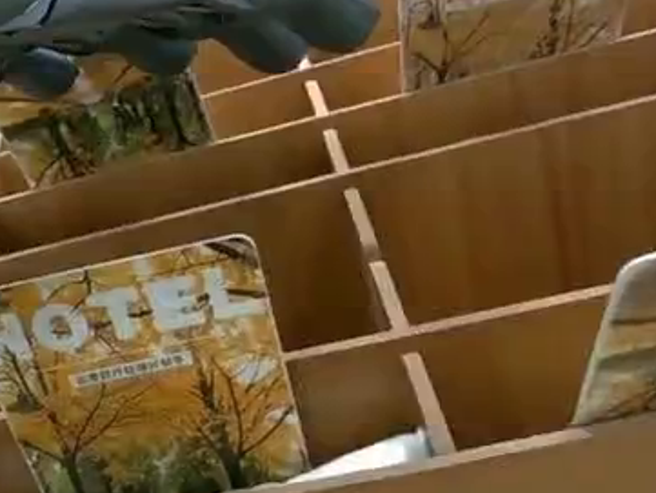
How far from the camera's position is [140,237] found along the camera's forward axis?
0.20m

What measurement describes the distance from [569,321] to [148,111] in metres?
0.12

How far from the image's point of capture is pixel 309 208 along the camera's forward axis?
19.8 cm

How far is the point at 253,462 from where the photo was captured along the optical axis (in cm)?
15.7

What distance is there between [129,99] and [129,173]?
0.84 inches

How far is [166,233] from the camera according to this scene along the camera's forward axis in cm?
19.6

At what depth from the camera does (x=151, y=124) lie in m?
0.21

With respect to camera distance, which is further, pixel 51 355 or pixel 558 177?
pixel 558 177

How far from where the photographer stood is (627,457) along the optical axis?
5.52 inches

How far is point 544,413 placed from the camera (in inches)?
6.62

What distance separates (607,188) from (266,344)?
0.346 ft

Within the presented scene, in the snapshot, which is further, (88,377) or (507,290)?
(507,290)

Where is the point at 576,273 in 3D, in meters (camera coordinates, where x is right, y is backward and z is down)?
(0.061, -0.214, 0.007)

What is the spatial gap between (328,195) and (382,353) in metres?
0.05

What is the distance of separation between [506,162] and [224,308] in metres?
0.09

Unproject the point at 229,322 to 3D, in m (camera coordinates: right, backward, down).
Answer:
(-0.018, -0.140, 0.014)

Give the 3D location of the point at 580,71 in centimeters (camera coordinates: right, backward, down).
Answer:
(6.4, -21.9, -4.5)

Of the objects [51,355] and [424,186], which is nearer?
[51,355]

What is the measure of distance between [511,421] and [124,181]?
0.385ft

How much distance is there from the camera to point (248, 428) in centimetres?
15.3

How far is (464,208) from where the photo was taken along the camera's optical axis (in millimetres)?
205
